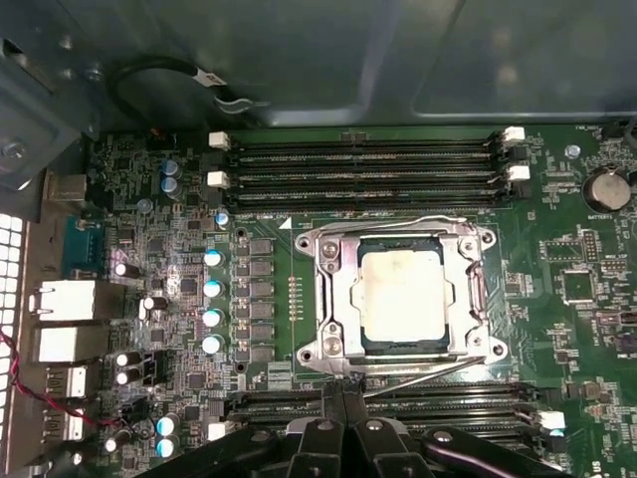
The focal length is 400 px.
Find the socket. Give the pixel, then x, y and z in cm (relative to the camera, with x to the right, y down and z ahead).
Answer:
(333, 299), at (0.8, 2.7, 19.4)

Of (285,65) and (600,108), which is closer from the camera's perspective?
(285,65)

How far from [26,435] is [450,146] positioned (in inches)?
9.29

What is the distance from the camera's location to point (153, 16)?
0.136 m

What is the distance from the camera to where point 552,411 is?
17.5cm

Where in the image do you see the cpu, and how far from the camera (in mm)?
[402, 299], 191 mm

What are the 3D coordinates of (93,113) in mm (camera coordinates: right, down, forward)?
(-96, -56, 167)

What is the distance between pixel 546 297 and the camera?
201 mm

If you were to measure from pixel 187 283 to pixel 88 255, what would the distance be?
0.051 meters

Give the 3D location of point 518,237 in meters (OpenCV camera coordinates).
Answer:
(0.105, -0.004, 0.206)

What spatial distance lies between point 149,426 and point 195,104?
15.6cm

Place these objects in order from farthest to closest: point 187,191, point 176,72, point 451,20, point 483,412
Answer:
point 187,191 → point 483,412 → point 176,72 → point 451,20

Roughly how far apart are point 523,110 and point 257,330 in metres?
0.177

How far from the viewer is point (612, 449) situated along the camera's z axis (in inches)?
7.43

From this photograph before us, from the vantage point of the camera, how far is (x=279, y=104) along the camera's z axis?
19.9 centimetres

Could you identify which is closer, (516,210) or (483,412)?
(483,412)

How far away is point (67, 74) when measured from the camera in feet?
0.486

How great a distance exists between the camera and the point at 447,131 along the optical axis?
0.698ft

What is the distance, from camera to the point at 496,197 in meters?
0.203

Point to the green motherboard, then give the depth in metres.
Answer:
(586,328), 0.198 metres
